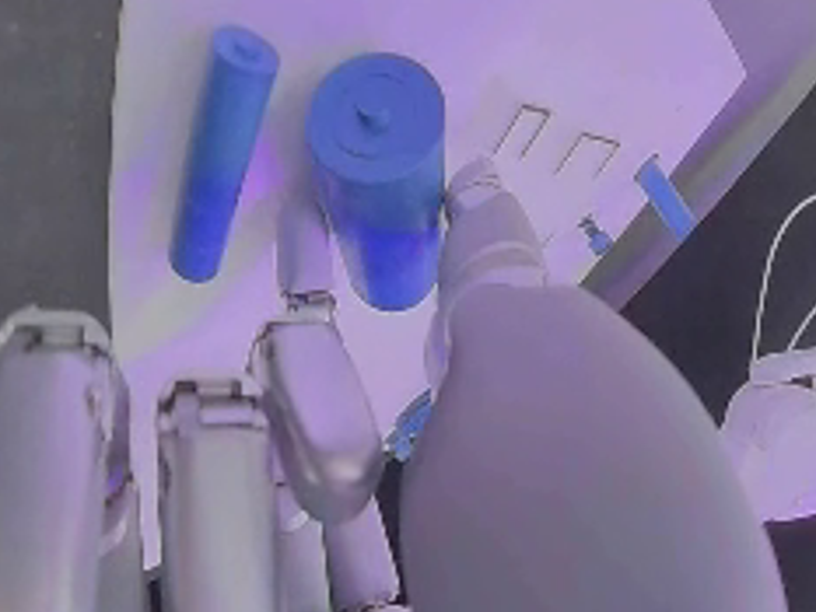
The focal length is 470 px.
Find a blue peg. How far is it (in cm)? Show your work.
Position in the image: (225, 145)
Edges: (193, 282), (249, 33)
Apparent size = sqrt((249 - 193)^2 + (282 - 33)^2) = 255 px
Real size ≈ 4.9 cm
Distance from the camera = focal length * real size / apparent size = 470 * 4.9 / 255 = 9.0 cm
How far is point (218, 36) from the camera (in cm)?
7.8
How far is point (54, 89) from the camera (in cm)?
7.3
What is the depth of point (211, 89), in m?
0.079
